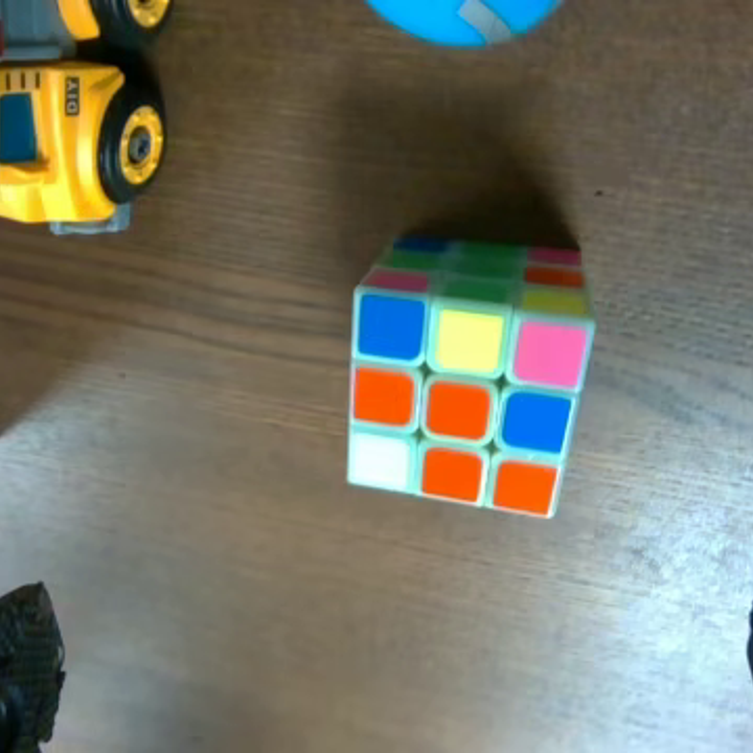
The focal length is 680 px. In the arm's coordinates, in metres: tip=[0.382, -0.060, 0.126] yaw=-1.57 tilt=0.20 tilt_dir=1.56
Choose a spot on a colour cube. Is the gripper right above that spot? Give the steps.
Colour cube: pixel (473, 314)
Going straight down, the gripper lands at: (451, 387)
Gap right in the image ≈ 0.005 m
Gap up in the image ≈ 0.019 m
Image right, in the arm's axes = (cos(yaw), sin(yaw)) = (cos(-1.57), sin(-1.57)) = (0.001, -1.000)
Image up, in the arm's axes = (-sin(yaw), cos(yaw)) = (1.000, 0.001)
Move = gap right · image right + gap up · image up = 0.005 · (0.001, -1.000) + 0.019 · (1.000, 0.001) = (0.019, -0.005) m
Goal = tip + move = (0.382, -0.060) + (0.019, -0.005) = (0.401, -0.065) m
Length of the move = √(0.019² + (-0.005)²) = 0.01965 m
Lined up (within 0.02 m)? 0.01965 < 0.02, so yes
